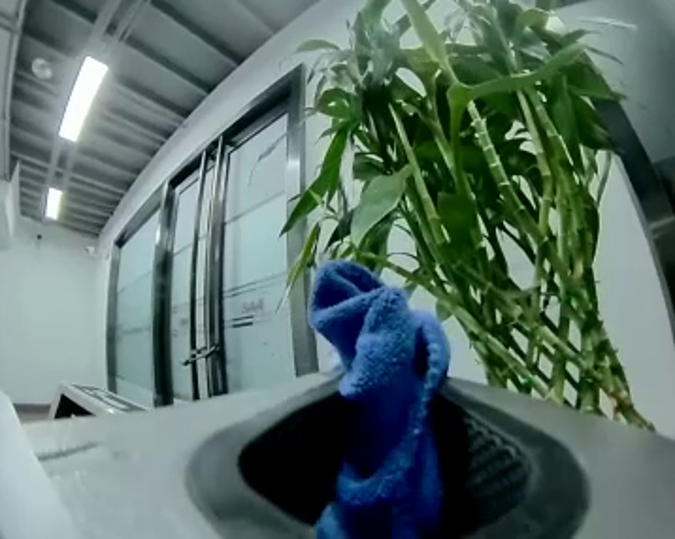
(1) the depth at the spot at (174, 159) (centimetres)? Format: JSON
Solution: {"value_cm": 247.0}
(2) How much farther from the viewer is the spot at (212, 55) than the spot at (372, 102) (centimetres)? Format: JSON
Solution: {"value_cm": 163.1}
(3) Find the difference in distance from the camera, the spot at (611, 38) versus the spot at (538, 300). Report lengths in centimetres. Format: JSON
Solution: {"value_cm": 22.2}
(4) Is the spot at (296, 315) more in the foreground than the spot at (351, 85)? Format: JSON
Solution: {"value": false}
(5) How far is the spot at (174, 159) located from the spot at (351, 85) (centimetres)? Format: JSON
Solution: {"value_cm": 276.0}
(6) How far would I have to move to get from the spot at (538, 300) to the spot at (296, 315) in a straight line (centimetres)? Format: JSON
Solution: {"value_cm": 99.3}
